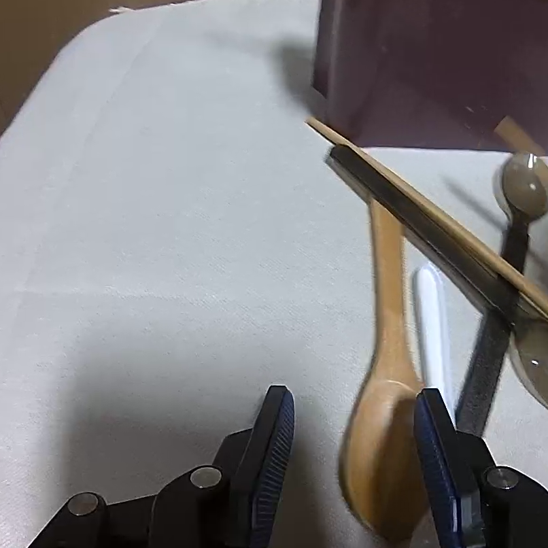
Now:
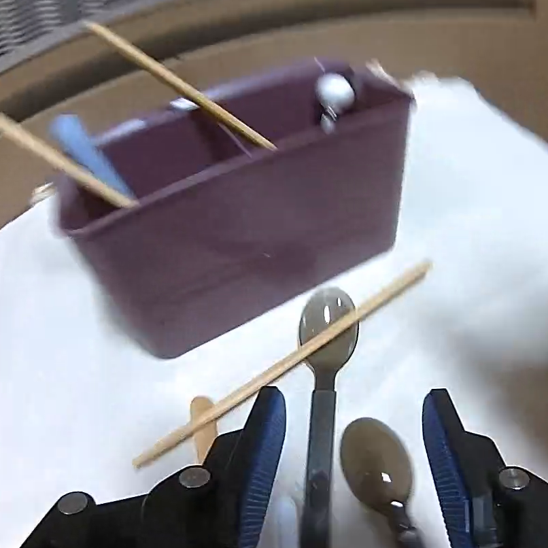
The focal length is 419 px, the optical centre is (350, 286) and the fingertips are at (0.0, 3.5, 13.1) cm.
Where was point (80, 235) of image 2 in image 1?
out of view
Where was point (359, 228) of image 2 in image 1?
out of view
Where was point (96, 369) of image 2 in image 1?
[260, 131]
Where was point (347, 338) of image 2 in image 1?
[545, 196]
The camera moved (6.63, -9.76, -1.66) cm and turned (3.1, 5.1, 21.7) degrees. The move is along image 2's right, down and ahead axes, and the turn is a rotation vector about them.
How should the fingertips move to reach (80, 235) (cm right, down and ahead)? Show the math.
Match in image 1: out of view, so can't triangulate
Estimated depth ≈ 14.6 cm
Right of the camera ≈ -11.2 cm
Down from the camera ≈ -2.1 cm
From the fingertips = (right, down, depth) − fingertips = (-11.2, -2.1, 14.6) − (0.0, 3.5, 13.1) = (-11.2, -5.6, 1.5) cm
Between the fingers? no
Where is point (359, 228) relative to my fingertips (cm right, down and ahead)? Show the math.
Match in image 1: out of view, so can't triangulate
Estimated depth ≈ 24.1 cm
Right of the camera = (x − centre x) × depth / focal length = (359 − 350) × 24.1 / 419 = 0.5 cm
Down from the camera = (y − centre y) × depth / focal length = (228 − 286) × 24.1 / 419 = -3.3 cm
From the fingertips = (right, down, depth) − fingertips = (0.5, -3.3, 24.1) − (0.0, 3.5, 13.1) = (0.5, -6.8, 11.0) cm
Between the fingers? no
